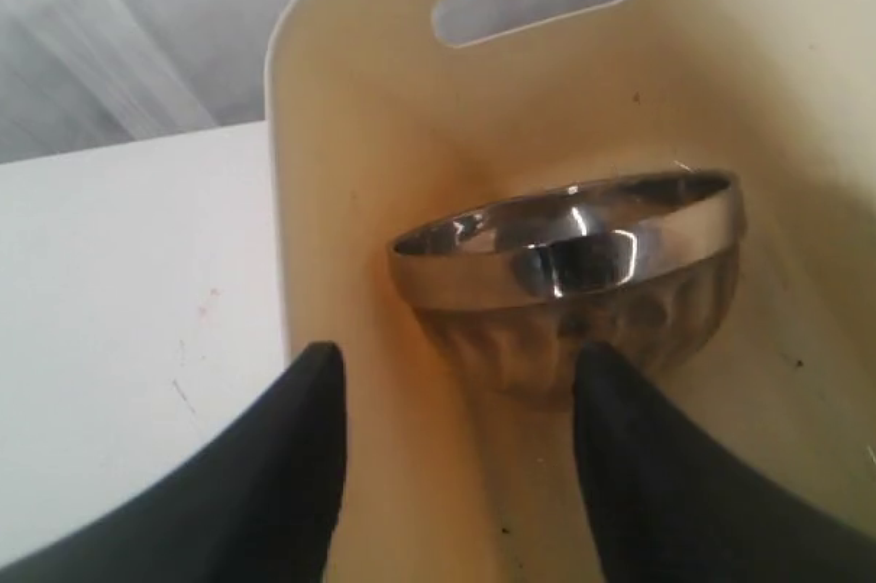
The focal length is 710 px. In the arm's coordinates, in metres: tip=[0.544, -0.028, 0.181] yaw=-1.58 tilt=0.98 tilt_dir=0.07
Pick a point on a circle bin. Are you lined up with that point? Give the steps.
Circle bin: pixel (354, 106)
Spot straight below the gripper: (513, 564)
Offset right in the image ≈ -0.045 m
Offset up in the image ≈ 0.133 m
Image right, in the arm's axes = (cos(yaw), sin(yaw)) = (cos(-1.58), sin(-1.58)) = (-0.009, -1.000)
Image up, in the arm's axes = (-sin(yaw), cos(yaw)) = (1.000, -0.009)
Move = offset right × image right + offset up × image up = -0.045 × (-0.009, -1.000) + 0.133 × (1.000, -0.009) = (0.133, 0.044) m
Target = tip + move = (0.544, -0.028) + (0.133, 0.044) = (0.677, 0.016) m
Distance to move = √(0.133² + 0.044²) = 0.140 m
Lined up (within 0.02 m)? 0.140 ≥ 0.02, so no
